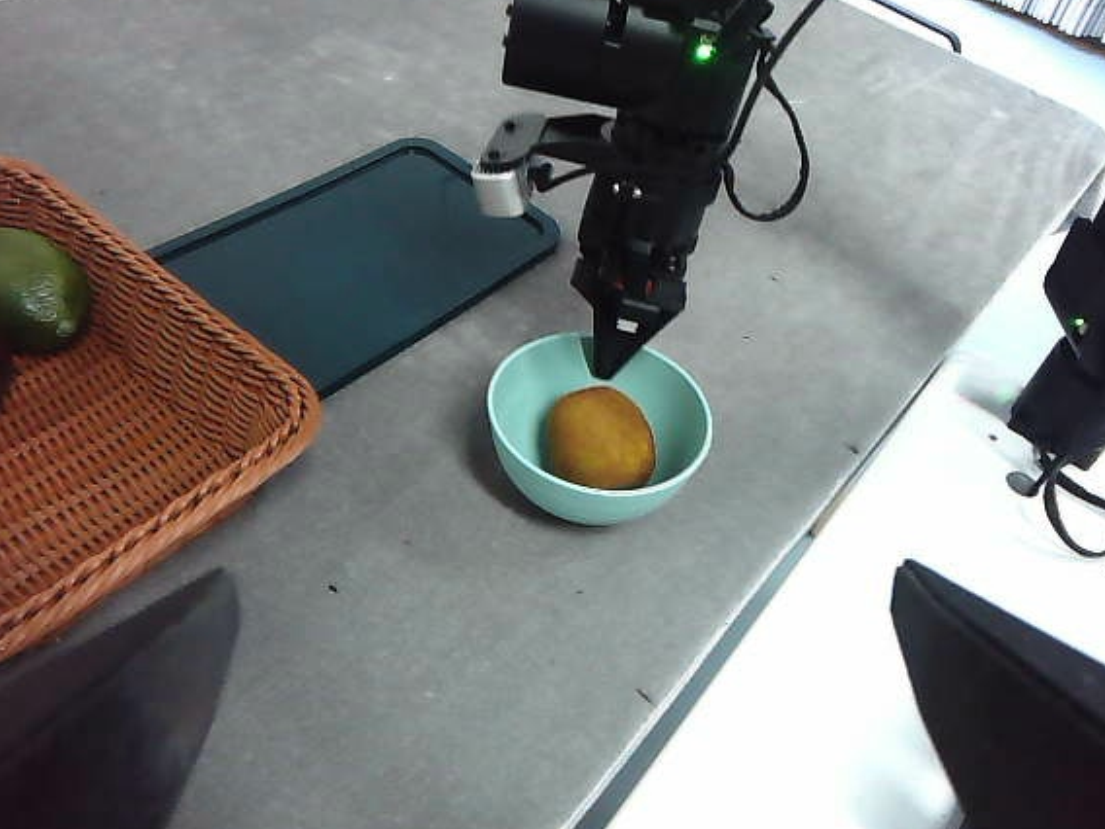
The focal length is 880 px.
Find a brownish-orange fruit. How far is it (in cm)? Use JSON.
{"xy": [598, 434], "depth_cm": 46.4}
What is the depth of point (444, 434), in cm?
50.6
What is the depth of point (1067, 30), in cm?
303.1
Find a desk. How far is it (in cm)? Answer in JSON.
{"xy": [419, 689], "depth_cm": 40.3}
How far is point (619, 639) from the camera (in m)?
0.436
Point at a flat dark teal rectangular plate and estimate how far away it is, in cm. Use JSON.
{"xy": [358, 248], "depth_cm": 60.0}
